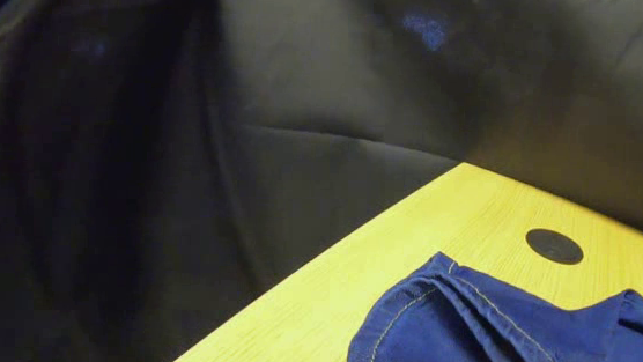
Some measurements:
Input: Along the viewing direction, how far away is point (295, 21)? In centimetres, please. Digits only.
Output: 45.9
Input: What's the range from the camera to point (256, 334)? In centimetres, please. Digits only.
Output: 17.6
Input: 100 centimetres: is point (139, 162) farther than that from the camera?
Output: no
Input: Checking: how far is point (139, 162) from point (256, 334)? In centimetres, please. Digits only.
Output: 40.1
Input: From where the camera is, is point (481, 323) the more distant one compared to point (157, 216)?
Output: no
